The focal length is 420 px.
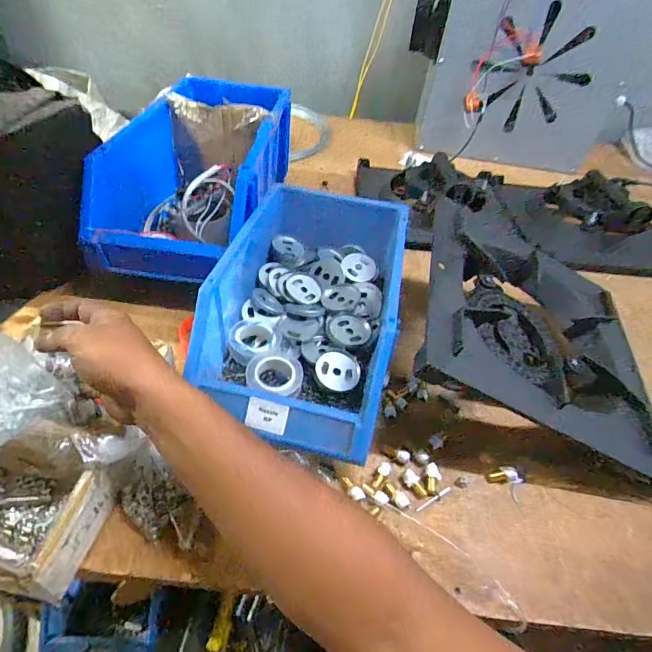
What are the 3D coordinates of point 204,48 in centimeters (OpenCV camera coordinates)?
(-36.8, -83.8, 123.1)

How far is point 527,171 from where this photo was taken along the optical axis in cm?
97.4

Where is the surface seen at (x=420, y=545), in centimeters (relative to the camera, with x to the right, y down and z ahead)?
(8.3, 19.4, 37.9)

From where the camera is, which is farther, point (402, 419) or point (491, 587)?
point (402, 419)

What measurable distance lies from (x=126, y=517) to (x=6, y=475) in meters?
0.130

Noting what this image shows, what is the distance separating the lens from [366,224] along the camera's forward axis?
61.1 cm

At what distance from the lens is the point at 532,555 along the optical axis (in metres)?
0.389

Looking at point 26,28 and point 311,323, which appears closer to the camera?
point 311,323

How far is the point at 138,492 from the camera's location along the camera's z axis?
36.6cm

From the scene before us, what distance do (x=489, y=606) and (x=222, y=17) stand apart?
4.782 ft

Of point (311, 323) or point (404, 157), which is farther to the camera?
point (404, 157)

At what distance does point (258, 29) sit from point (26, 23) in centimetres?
69.9

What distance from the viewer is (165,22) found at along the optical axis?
1181 mm

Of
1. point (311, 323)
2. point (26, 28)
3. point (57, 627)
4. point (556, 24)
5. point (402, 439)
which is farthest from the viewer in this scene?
point (26, 28)

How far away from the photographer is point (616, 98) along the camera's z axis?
948 millimetres

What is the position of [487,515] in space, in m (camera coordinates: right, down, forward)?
(0.153, 0.180, 0.408)

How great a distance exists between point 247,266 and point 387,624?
397 mm

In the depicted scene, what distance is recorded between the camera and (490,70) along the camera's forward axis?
2.968 ft

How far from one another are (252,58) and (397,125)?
0.492m

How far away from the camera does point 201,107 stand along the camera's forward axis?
0.646m

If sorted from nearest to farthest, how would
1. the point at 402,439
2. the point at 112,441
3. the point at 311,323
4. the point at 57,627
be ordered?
1. the point at 112,441
2. the point at 402,439
3. the point at 311,323
4. the point at 57,627

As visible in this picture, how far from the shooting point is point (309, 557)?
29.7 cm

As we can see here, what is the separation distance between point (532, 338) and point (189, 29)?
50.93 inches
